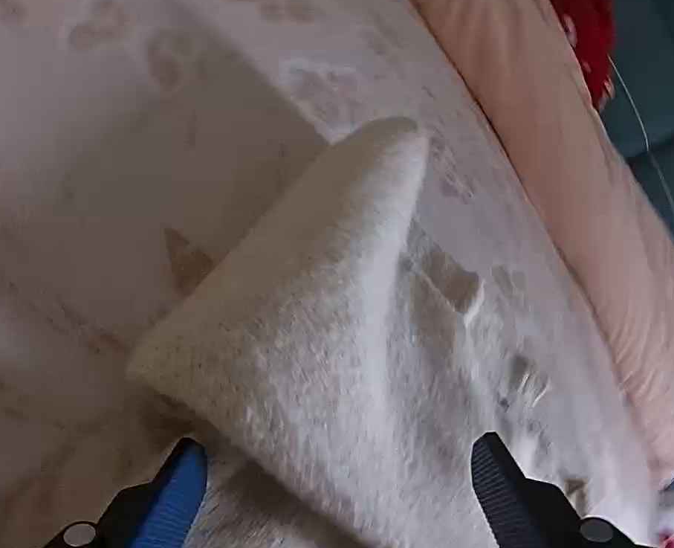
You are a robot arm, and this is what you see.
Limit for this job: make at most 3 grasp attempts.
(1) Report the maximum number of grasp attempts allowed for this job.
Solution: At most 3 grasp attempts are allowed.
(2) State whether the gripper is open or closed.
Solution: The gripper is open.
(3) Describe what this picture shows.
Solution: A fuzzy, cream-colored piece of fabric lies in folds on a pale patterned sheet, with a peach-colored padded fabric along the right side and two gripper fingers at the bottom.
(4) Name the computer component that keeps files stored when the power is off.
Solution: A storage drive, such as an SSD
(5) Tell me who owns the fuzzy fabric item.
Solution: I can't tell who owns it from the photo.
(6) Estimate the distance between the camera and the rolled peach duvet at [547, 134]. (Unit: millimetres)
Solution: 635 mm.
